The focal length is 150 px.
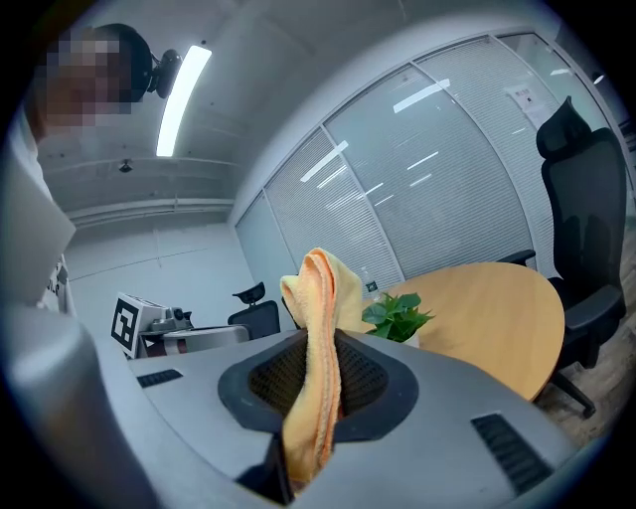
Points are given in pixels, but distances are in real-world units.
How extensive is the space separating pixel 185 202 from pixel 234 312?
6.130ft

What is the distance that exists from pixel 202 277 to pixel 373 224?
2.549 metres

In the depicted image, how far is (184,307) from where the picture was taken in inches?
68.06

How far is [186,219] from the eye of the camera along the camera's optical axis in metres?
2.177

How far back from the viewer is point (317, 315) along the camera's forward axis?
9.8 cm

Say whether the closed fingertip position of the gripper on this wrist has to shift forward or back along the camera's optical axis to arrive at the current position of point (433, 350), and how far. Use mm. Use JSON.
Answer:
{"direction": "forward", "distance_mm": 211}

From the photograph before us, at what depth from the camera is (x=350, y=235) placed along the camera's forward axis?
1.338m

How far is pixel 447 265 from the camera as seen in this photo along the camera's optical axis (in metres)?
0.918

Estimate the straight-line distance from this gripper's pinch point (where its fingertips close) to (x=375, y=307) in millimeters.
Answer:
312

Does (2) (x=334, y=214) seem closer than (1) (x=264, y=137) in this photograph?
Yes

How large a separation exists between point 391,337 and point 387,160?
1.244m

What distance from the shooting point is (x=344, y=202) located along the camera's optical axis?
1312 mm

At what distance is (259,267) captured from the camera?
227.0 cm

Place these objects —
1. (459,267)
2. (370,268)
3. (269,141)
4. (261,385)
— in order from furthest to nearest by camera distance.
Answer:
1. (269,141)
2. (370,268)
3. (459,267)
4. (261,385)

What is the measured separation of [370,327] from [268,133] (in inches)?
96.72

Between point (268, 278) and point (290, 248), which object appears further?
point (268, 278)

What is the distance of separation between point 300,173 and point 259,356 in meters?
1.749

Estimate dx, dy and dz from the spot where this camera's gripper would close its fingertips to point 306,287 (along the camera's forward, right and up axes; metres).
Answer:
(0.002, -0.003, 0.028)

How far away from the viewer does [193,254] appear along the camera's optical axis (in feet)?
6.805

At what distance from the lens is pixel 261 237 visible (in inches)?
82.83

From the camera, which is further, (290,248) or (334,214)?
(290,248)

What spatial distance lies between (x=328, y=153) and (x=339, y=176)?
0.912 ft

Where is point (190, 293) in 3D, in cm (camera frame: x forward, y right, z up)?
(185.3, -199.4, -60.4)

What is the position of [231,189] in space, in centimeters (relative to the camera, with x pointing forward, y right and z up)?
(242.6, -164.8, 121.2)

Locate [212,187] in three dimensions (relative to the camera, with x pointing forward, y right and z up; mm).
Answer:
(2469, -2143, 1338)

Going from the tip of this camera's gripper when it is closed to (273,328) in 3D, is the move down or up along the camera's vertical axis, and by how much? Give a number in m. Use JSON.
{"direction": "down", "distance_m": 0.587}

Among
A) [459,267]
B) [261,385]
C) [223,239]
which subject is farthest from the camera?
[223,239]
